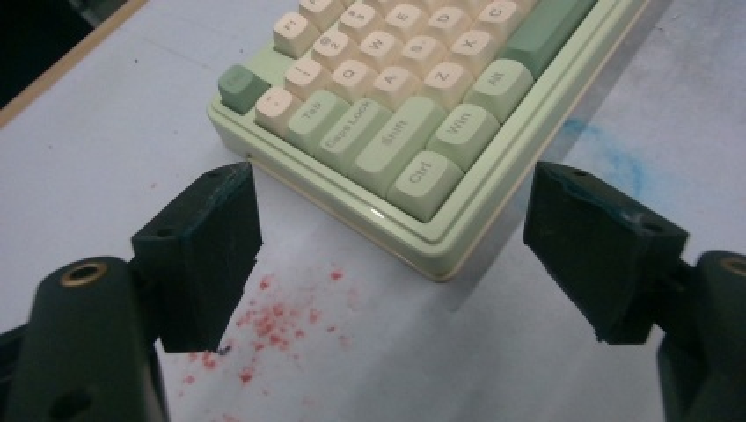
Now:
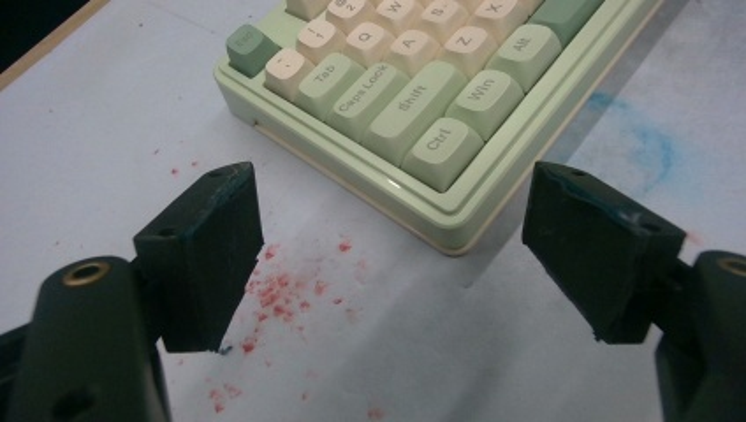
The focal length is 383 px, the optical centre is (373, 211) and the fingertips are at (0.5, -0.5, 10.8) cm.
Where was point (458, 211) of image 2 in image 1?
[441, 240]
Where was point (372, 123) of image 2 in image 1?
[357, 158]
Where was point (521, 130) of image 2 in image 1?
[498, 161]
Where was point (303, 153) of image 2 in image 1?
[294, 185]
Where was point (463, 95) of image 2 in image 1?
[442, 129]
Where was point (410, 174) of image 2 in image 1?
[395, 206]
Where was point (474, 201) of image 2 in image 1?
[456, 230]
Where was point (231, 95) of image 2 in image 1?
[223, 131]
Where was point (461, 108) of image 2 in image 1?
[441, 141]
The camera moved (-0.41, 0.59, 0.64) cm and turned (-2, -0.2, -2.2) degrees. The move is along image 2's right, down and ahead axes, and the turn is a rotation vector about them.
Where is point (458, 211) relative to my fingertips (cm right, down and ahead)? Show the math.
Match in image 1: (441, 240)
Lens distortion: small
Without the rotation = (441, 240) rotated by (2, 0.2, 2.2) degrees = (441, 229)
Parallax in y = 229 − 211 = 18 px
Pixels from centre = 229 − 211 = 18 px
Depth = (focal length × move down − pixels from centre × move ahead) / parallax = (383 × 0.59 − 18 × 0.64) / 18 = (225.97 − 11.52) / 18 = 214.45 / 18 = 11.9 cm
Right of the camera = (x − centre x) × depth / focal length = (458 − 373) × 11.9 / 383 = 2.6 cm
Down from the camera = (y − centre y) × depth / focal length = (211 − 211) × 11.9 / 383 = 0.0 cm
Offset = (right, down, depth) − fingertips = (2.6, 0.0, 11.9) − (0.5, -0.5, 10.8) = (2.1, 0.5, 1.1) cm
Between the fingers? maybe
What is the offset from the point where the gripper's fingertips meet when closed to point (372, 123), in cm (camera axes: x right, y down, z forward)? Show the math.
Match in image 1: (357, 158)
Lens distortion: small
Without the rotation = (357, 158) rotated by (2, 0.2, 2.2) degrees = (361, 144)
Parallax in y = 144 − 123 = 21 px
Pixels from centre = 144 − 211 = -67 px
Depth = (focal length × move down − pixels from centre × move ahead) / parallax = (383 × 0.59 − (-67) × 0.64) / 21 = (225.97 − (-42.88)) / 21 = 268.85 / 21 = 12.8 cm
Right of the camera = (x − centre x) × depth / focal length = (372 − 373) × 12.8 / 383 = 0.0 cm
Down from the camera = (y − centre y) × depth / focal length = (123 − 211) × 12.8 / 383 = -2.9 cm
Offset = (right, down, depth) − fingertips = (0.0, -2.9, 12.8) − (0.5, -0.5, 10.8) = (-0.5, -2.4, 2.0) cm
Between the fingers? no
